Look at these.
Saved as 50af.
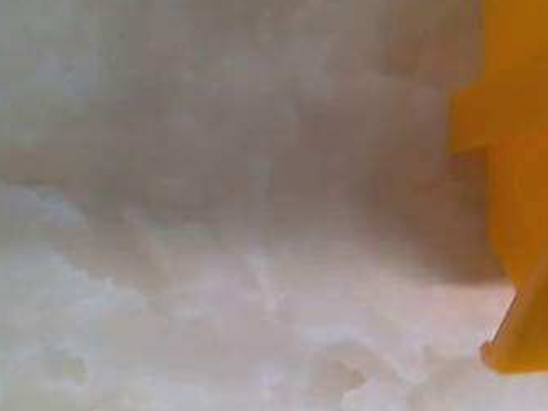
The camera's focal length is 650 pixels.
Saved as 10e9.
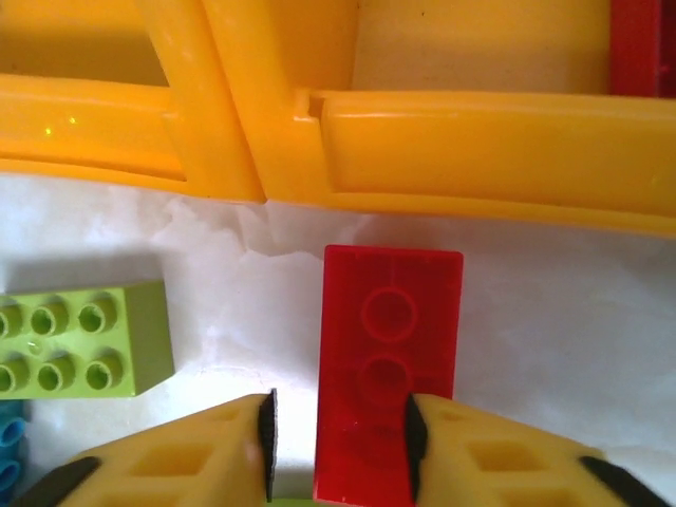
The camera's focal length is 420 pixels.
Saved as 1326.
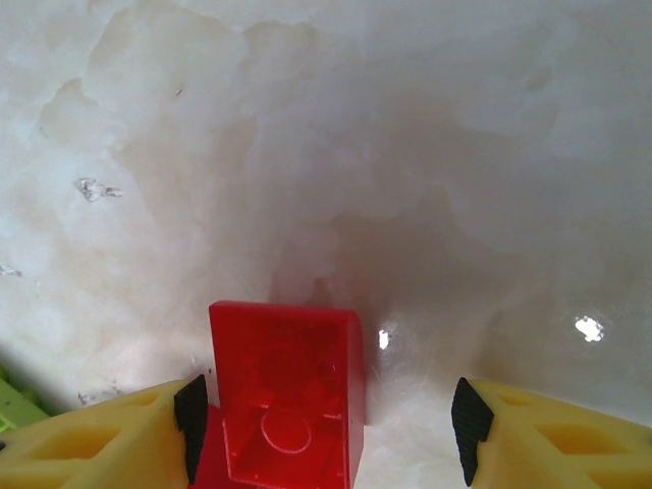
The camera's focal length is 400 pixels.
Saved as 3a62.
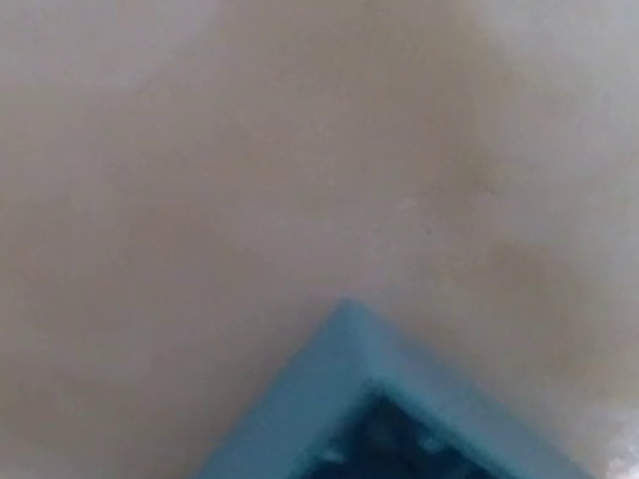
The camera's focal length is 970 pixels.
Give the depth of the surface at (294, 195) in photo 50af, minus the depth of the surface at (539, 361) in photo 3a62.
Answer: 0.063 m
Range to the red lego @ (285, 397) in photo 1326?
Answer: 0.097 m
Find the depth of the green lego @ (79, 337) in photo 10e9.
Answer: 0.119 m
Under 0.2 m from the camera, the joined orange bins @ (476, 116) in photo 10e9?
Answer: yes
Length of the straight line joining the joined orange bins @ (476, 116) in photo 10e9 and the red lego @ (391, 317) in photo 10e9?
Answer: 0.048 m
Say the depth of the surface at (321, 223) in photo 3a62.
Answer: 0.094 m
